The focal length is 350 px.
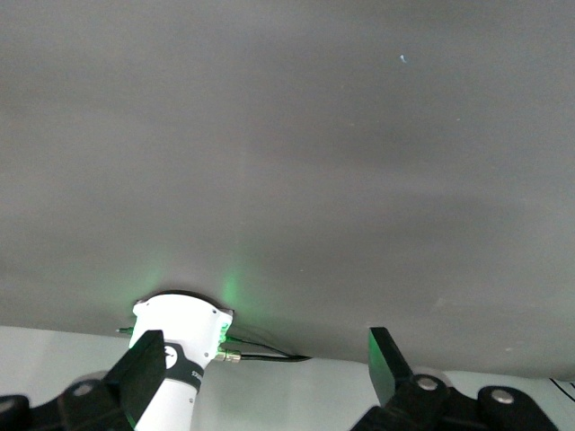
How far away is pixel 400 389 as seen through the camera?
10.8cm

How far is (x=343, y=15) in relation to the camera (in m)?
0.284

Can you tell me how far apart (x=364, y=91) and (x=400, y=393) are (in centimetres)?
28.9

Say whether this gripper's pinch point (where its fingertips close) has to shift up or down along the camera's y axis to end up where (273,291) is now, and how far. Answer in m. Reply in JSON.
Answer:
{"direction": "down", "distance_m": 0.063}

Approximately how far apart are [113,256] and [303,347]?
17.64 inches

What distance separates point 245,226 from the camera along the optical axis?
48.4cm

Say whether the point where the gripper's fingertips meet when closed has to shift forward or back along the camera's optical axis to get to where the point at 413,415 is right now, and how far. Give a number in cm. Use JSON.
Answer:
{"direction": "back", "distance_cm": 7.4}

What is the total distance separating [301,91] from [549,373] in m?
0.920

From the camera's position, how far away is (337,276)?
0.562m

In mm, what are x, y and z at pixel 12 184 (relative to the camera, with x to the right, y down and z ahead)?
(-359, -45, 445)

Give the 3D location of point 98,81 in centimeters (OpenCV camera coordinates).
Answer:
(-18.7, -13.5, 33.6)

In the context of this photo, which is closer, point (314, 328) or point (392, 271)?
point (392, 271)

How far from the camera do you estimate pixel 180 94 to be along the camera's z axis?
13.50 inches

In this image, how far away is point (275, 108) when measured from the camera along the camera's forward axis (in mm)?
349

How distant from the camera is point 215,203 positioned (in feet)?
1.483

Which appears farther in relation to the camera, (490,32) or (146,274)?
(146,274)

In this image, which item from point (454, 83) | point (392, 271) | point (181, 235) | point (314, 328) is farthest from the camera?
point (314, 328)

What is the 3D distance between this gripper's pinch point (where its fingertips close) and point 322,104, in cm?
25.4

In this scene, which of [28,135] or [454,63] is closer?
[454,63]

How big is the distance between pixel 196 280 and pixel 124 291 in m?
0.152

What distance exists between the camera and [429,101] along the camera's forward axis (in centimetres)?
33.5

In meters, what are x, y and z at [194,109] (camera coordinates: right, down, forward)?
(-0.097, -0.112, 0.353)

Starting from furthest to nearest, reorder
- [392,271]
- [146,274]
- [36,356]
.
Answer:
[36,356] → [146,274] → [392,271]

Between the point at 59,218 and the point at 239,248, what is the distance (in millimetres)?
257

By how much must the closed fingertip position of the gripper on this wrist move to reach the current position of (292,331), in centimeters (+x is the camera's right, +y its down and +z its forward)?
(1.5, 17.0, 55.5)

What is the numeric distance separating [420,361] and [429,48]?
72.1 centimetres

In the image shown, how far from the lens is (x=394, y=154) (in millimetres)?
383
